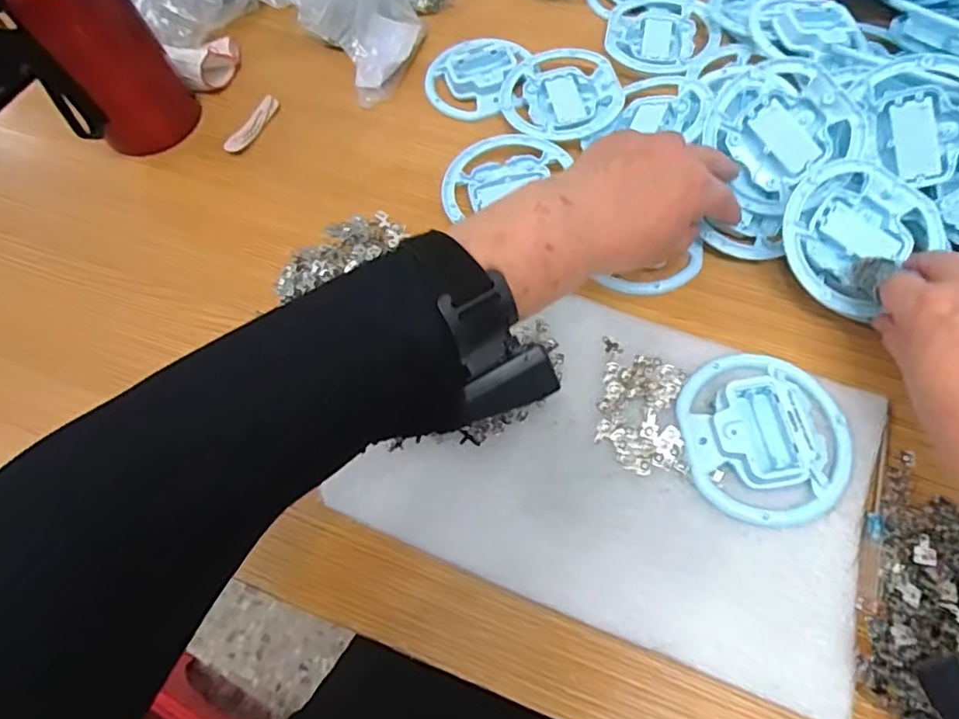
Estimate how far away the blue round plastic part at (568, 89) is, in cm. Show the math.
Opposite edges: (499, 95), (624, 95)
Real size ≈ 10.8 cm
Size in the image = 624 − 499 = 125 px
Focal length ≈ 600 px
Distance = focal length × real size / size in the image = 600 × 10.8 / 125 = 51.8 cm
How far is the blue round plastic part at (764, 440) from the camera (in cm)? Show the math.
Opposite edges: (681, 438), (852, 438)
Real size ≈ 10.3 cm
Size in the image = 852 − 681 = 171 px
Distance = focal length × real size / size in the image = 600 × 10.3 / 171 = 36.1 cm
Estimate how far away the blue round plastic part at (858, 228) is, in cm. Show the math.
Opposite edges: (810, 296), (921, 192)
Real size ≈ 10.3 cm
Size in the image = √((921 − 810)² + (296 − 192)²) = 152 px
Distance = focal length × real size / size in the image = 600 × 10.3 / 152 = 40.7 cm
